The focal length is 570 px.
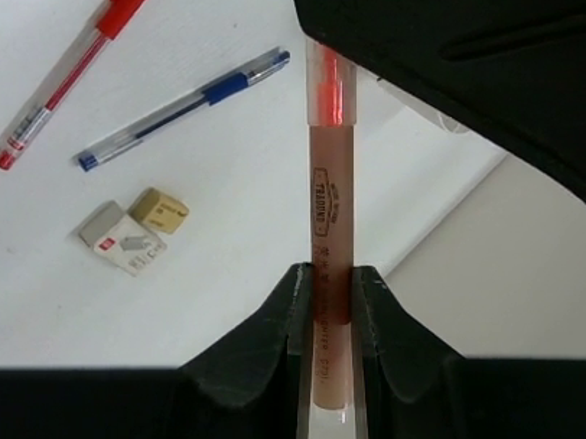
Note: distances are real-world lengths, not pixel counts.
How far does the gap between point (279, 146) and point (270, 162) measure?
14 mm

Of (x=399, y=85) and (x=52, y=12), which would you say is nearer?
(x=399, y=85)

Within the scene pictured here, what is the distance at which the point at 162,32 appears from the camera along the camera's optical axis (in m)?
0.306

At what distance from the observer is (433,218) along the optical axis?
0.768 meters

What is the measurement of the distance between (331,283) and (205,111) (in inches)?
9.57

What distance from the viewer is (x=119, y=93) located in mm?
312

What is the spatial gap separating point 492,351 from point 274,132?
444 mm

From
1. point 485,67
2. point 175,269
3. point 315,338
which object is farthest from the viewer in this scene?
point 175,269

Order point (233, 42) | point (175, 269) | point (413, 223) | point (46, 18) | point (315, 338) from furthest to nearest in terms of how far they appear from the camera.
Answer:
point (413, 223) > point (175, 269) > point (233, 42) > point (46, 18) > point (315, 338)

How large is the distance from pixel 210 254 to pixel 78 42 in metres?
0.221

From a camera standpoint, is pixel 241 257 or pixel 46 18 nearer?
pixel 46 18

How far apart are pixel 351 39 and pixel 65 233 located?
0.905 ft

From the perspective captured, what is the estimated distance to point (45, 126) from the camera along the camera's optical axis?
29.5 cm

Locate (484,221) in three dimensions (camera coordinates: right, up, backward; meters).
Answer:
(0.269, -0.003, -0.784)

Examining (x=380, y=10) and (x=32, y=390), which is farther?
(x=380, y=10)

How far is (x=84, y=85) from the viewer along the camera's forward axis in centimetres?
29.5

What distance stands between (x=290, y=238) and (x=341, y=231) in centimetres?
39.7

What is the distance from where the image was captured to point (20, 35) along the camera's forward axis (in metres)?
0.259

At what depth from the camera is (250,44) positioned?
35.3 centimetres

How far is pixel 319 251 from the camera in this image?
0.143 m

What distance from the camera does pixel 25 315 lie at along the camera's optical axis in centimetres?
36.8

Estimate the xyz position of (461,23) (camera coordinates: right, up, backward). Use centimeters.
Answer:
(3.4, 3.9, -11.0)

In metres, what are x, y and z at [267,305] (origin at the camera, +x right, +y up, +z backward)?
(-0.005, -0.016, -0.110)
